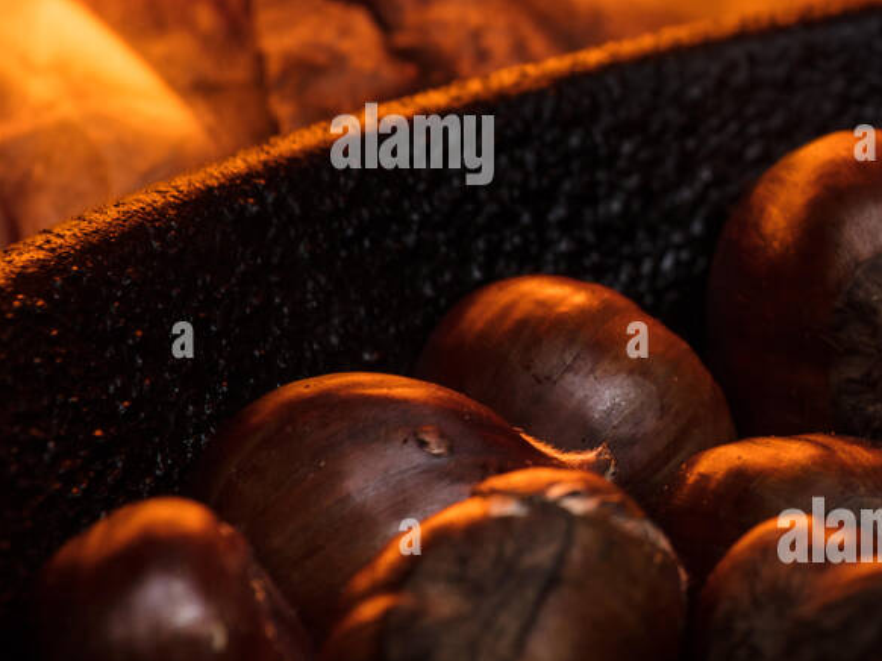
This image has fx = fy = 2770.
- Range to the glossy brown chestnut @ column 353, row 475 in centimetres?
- 22.0 centimeters
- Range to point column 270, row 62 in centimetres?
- 32.6 centimeters
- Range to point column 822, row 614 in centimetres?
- 20.0 centimeters
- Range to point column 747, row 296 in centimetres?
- 26.5 centimeters
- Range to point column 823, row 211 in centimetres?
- 26.0 centimeters
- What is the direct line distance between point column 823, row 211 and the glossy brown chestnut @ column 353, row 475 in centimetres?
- 6.3 centimeters
